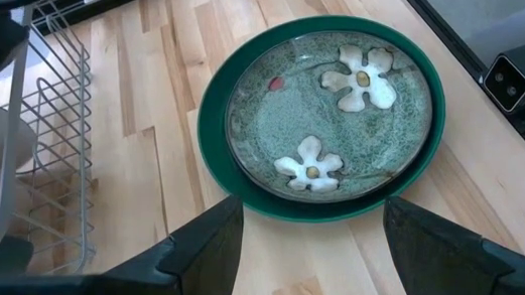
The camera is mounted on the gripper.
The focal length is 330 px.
Which is at a greater distance from the camera, the dark green dish at column 287, row 209 or the silver rack at column 50, row 97? Reply in plain English. -> Probably the silver rack.
Measure the width of the dark green dish at column 287, row 209 from the image. Give it in inches. Reply in plain English. -> About 9.6 in, judging by the image.
Now find how far the silver rack at column 50, row 97 is from the dark green dish at column 287, row 209. Give it in inches. Reply in plain English. -> Looks like 15.9 in.
